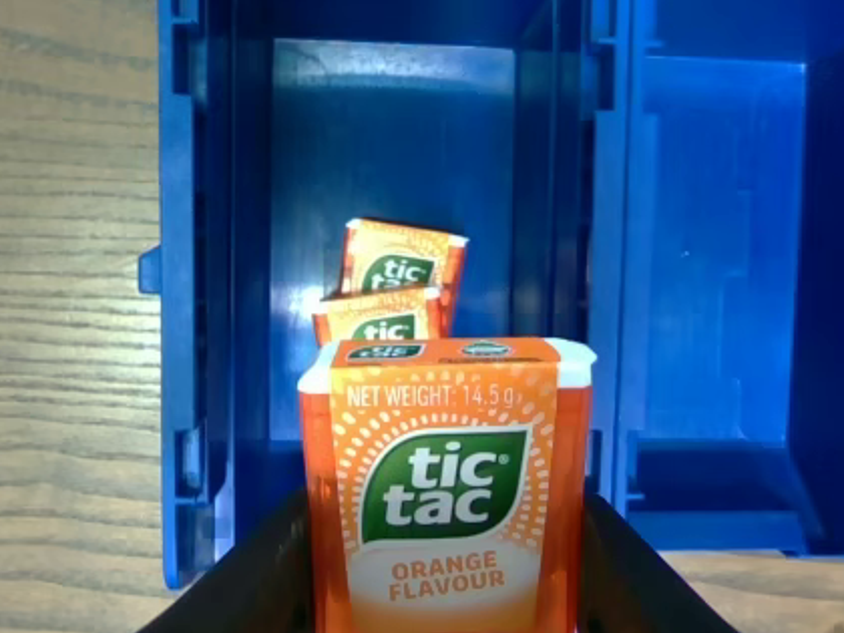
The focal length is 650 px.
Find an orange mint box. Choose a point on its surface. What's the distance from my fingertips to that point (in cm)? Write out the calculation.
Where the fingertips would meet: pixel (436, 532), depth ≈ 9.6 cm
Orange mint box: pixel (445, 420), depth ≈ 8.3 cm
Forward = object depth - fingertip depth = 8.3 - 9.6 = -1.3 cm
Right of the fingertips ≈ 0.1 cm
Down from the fingertips ≈ -1.9 cm
Distance = √(forward² + right² + down²) = √((-1.3)² + 0.1² + (-1.9)²) = 2.3 cm
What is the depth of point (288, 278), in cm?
21.3
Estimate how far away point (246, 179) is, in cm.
17.8
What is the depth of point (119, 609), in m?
0.221
